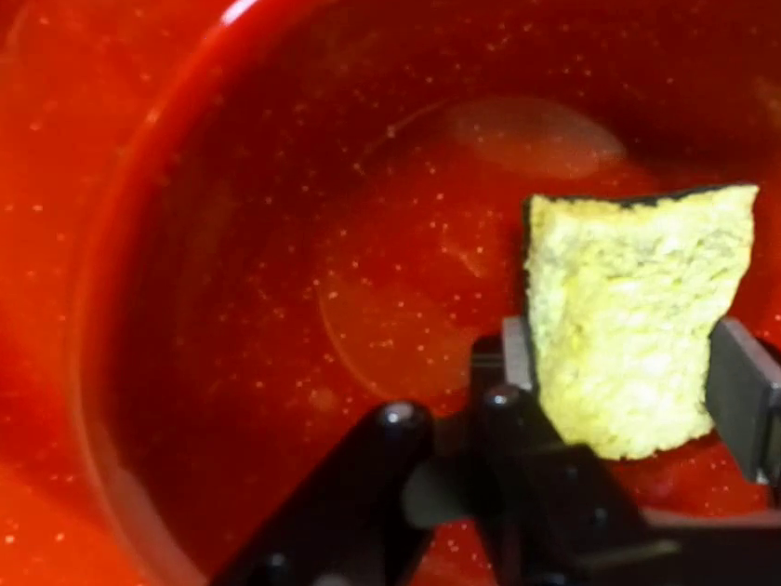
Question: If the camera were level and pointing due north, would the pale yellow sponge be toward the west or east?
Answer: east

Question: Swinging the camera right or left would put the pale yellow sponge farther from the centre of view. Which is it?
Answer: left

